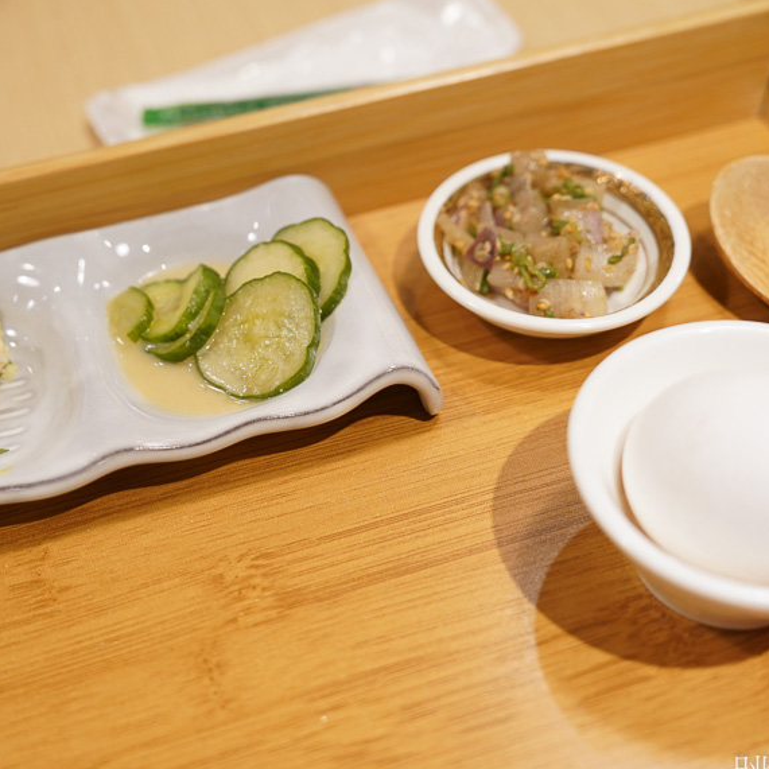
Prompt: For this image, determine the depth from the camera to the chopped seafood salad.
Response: 32.3 centimetres

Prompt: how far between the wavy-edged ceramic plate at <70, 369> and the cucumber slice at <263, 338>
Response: 5.1 centimetres

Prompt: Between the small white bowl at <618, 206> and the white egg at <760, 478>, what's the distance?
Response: 11.5 centimetres

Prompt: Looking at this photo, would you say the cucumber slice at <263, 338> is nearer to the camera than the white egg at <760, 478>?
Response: no

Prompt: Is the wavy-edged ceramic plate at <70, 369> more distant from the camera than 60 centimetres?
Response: no

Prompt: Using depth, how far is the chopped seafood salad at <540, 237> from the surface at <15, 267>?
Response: 13.9 centimetres

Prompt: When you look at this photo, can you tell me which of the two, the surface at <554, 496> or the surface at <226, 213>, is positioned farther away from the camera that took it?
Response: the surface at <226, 213>

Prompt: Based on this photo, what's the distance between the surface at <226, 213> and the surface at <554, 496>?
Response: 11.9 centimetres

